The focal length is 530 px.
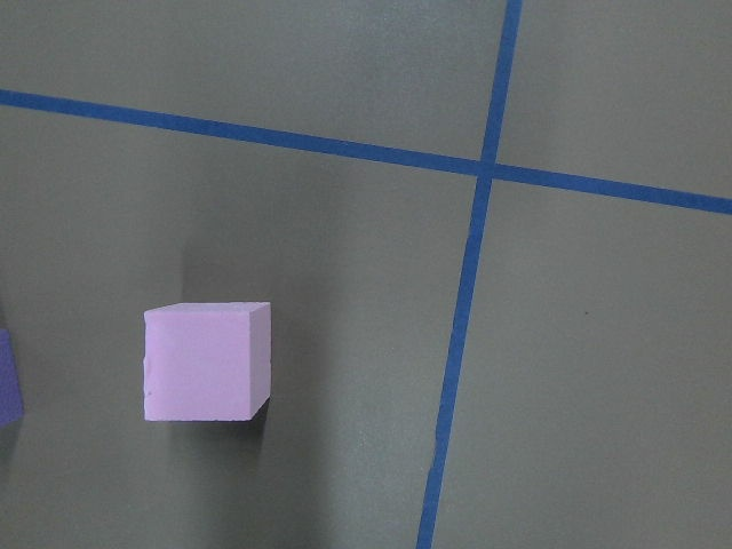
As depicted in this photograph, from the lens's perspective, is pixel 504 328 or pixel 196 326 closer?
pixel 196 326

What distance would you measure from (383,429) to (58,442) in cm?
22.6

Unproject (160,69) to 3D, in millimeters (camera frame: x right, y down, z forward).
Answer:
(-137, -136, 352)

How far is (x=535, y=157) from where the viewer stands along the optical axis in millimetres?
351

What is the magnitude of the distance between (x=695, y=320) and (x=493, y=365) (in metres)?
0.139

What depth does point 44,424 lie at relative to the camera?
0.365 m

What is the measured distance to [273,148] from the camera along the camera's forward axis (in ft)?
1.160

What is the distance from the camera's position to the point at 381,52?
34.9cm

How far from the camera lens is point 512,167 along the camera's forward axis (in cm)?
35.2

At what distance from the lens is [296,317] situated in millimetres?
359

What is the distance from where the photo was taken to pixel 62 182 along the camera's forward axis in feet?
1.169

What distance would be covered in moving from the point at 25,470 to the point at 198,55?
0.310 metres

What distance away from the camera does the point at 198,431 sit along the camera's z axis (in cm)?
36.4

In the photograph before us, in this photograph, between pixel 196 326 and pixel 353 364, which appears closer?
pixel 196 326

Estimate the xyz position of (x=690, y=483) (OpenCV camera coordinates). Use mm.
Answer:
(222, 145, 361)

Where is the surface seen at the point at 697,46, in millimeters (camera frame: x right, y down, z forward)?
(218, -149, 346)

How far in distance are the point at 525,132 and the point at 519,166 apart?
0.023 meters

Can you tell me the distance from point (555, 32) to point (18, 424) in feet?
1.482

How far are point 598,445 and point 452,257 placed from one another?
0.535ft

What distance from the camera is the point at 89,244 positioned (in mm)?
358

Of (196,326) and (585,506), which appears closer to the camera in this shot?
(196,326)
